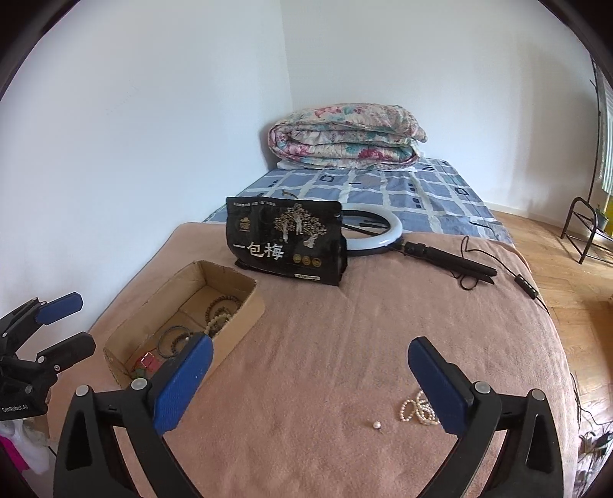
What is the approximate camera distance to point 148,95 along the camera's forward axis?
16.13 inches

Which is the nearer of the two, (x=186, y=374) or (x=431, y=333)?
(x=186, y=374)

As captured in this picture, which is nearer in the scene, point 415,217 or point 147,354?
point 147,354

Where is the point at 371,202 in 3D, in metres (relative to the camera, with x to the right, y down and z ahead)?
(0.207, -0.208, 0.736)

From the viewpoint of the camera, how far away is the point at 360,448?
8.00 inches

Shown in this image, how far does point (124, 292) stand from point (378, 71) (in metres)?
1.645

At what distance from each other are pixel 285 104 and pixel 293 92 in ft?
0.533

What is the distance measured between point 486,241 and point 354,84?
1.262m

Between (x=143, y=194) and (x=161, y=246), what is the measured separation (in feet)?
0.546

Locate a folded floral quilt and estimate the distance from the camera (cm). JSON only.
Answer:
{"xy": [345, 138], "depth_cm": 96.8}

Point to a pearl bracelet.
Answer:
(416, 410)

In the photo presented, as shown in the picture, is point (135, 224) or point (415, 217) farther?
point (415, 217)

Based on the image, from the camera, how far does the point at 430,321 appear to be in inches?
13.09

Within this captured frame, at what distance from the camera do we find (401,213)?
0.644 m

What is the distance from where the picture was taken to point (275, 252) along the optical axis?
435 mm

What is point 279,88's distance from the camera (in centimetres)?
110.5

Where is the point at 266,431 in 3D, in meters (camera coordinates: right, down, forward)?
(-0.050, 0.199, 0.229)

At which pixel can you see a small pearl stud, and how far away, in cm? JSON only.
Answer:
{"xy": [376, 424], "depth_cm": 22.0}

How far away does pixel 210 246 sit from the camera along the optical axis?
1.895ft

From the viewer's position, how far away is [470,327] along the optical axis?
12.11 inches

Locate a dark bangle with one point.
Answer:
(172, 339)

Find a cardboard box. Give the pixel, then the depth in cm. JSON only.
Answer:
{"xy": [245, 307], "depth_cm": 32.5}
